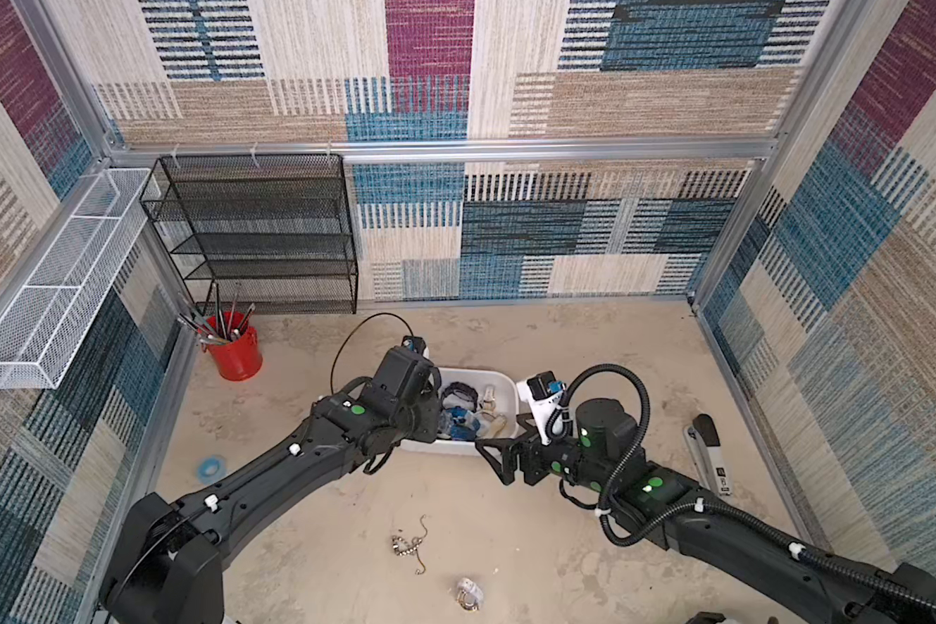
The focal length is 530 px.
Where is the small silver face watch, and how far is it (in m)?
(470, 598), 0.788 m
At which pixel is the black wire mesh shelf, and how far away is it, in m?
(258, 229), 1.109 m
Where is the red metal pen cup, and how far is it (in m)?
(239, 358), 1.066 m
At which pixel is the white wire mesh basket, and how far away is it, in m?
(34, 336), 0.722 m
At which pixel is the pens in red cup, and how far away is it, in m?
(222, 332), 1.066 m
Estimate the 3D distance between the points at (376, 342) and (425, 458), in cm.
30.5
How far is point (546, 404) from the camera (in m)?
0.713
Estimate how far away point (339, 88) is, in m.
0.884
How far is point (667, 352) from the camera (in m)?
1.145
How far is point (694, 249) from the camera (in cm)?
117.1
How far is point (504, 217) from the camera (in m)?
1.102
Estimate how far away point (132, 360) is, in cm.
105.2
